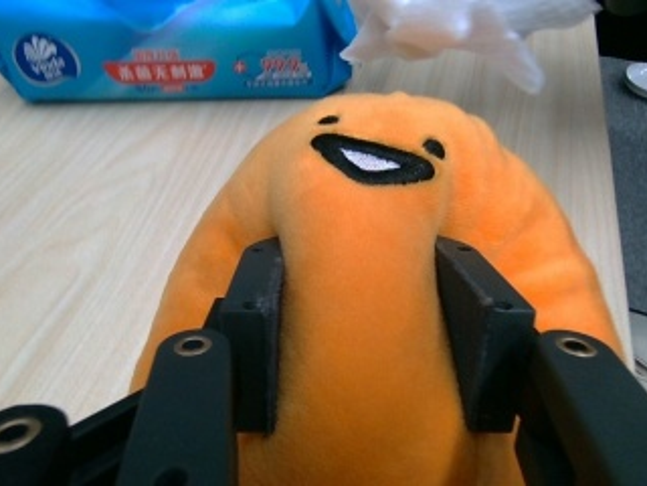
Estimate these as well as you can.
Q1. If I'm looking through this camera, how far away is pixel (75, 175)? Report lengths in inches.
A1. 9.0 inches

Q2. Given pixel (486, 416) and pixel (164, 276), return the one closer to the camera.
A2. pixel (486, 416)

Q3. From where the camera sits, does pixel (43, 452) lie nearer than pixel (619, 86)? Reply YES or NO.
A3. YES

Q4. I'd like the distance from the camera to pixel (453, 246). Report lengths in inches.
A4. 4.1 inches

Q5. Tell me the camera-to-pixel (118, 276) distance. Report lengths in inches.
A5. 7.5 inches

